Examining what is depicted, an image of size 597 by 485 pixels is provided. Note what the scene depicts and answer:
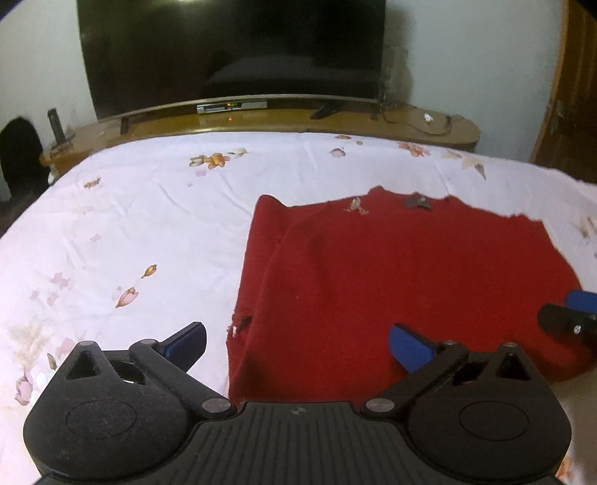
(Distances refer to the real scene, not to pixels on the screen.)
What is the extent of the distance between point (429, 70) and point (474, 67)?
227mm

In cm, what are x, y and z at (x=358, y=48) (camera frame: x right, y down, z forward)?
(19.2, -67.0, 69.8)

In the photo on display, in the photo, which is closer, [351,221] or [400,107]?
[351,221]

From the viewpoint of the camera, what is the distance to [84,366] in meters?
0.07

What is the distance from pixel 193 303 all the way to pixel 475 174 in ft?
1.74

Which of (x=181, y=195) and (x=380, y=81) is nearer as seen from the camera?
(x=181, y=195)

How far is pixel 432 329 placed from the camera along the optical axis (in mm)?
215

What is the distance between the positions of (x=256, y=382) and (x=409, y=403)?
13.8 cm

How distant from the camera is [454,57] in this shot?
0.81 meters

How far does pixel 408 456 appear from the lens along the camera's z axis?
42 millimetres

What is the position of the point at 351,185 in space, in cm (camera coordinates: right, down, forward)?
(7.8, -10.6, 39.9)

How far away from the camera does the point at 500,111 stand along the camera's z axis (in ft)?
3.06

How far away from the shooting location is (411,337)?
0.12 metres

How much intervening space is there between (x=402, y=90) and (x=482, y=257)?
40.65 inches

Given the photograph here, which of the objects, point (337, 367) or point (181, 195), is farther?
point (181, 195)

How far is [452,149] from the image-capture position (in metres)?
0.52

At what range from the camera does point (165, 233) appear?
31.7 cm

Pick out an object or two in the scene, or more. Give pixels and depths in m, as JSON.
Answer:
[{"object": "red garment", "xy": [403, 284], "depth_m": 0.252}]
